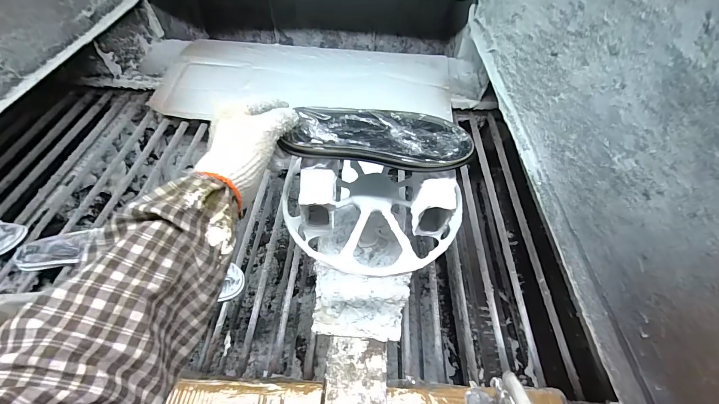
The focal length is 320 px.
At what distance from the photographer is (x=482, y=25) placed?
43.66 inches

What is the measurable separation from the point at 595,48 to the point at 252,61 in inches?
41.64

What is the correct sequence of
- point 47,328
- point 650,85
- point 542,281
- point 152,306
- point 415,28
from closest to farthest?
point 47,328 < point 152,306 < point 650,85 < point 542,281 < point 415,28

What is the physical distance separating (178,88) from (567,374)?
4.426 ft

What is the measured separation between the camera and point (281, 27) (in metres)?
1.64

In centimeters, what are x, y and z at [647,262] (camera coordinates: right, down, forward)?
(39.9, 8.4, 44.4)

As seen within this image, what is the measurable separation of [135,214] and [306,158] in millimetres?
205

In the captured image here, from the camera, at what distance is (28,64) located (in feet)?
2.72

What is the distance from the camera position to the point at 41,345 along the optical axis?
0.665 feet

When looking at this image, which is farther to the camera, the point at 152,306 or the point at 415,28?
the point at 415,28

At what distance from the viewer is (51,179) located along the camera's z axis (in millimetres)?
904

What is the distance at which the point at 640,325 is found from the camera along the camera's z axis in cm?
45.1

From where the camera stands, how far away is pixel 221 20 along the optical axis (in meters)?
1.63

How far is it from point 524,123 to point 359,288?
58.0 cm

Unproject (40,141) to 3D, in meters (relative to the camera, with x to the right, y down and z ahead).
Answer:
(-0.999, -0.190, 1.002)

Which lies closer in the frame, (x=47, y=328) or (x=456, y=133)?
(x=47, y=328)

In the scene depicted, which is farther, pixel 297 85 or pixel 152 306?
pixel 297 85

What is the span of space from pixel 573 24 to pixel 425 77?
1.801 feet

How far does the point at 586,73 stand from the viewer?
59.6 centimetres

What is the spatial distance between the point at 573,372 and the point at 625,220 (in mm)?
333

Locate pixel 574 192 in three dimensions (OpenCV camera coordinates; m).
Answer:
(0.406, -0.018, 0.606)

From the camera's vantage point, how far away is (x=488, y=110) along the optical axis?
3.632ft

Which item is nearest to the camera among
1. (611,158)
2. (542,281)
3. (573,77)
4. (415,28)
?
(611,158)
